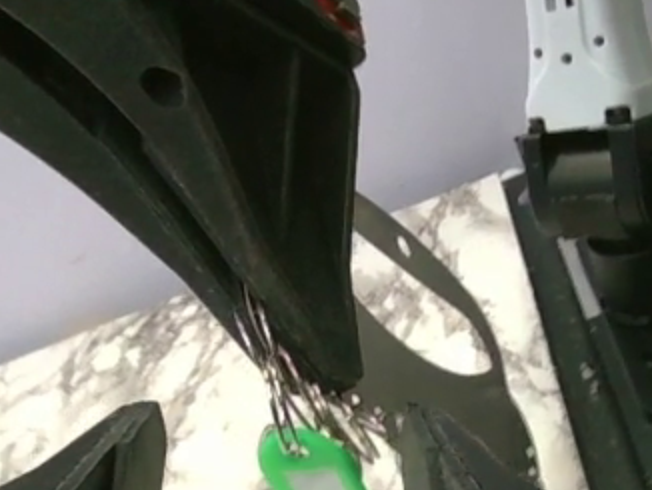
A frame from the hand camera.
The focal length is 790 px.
From the viewpoint of this photo, the spot at (495, 489) is 9.8 centimeters away.
In the depth comparison of the spot at (335, 243) and the spot at (587, 281), the closer one is the spot at (335, 243).
Seen from the camera, the spot at (361, 259) lies at a depth of 74.6 centimeters.
The segment joining the spot at (167, 375) and the spot at (507, 137) has a length of 40.0 centimeters.
The image puts the spot at (167, 375) at a depth of 72.8 centimeters.
Out of the spot at (507, 137) and the spot at (59, 139), the one further from the camera is the spot at (507, 137).
The 3D distance between the spot at (587, 281) and the spot at (495, 489) comes to 50.6 centimeters.
